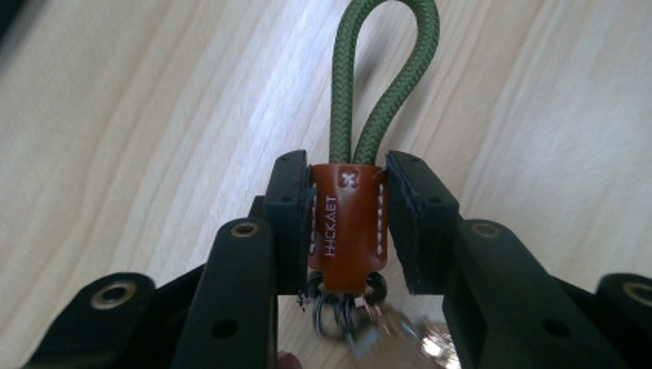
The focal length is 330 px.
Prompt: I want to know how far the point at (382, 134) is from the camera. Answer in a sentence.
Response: Its depth is about 97 mm.

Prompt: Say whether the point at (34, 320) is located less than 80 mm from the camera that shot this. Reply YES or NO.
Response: NO

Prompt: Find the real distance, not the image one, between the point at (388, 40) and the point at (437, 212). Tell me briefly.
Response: Estimated: 91 mm.

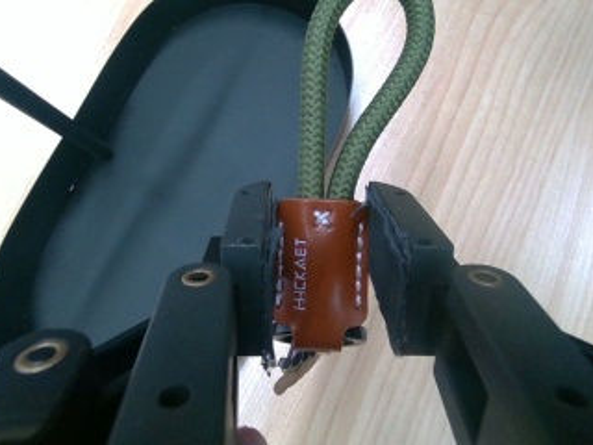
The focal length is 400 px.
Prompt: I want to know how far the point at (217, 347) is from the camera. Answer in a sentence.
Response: Its depth is about 59 mm.

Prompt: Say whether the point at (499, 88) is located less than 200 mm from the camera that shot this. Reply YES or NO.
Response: NO

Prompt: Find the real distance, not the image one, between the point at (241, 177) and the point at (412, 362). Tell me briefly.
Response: Estimated: 156 mm.

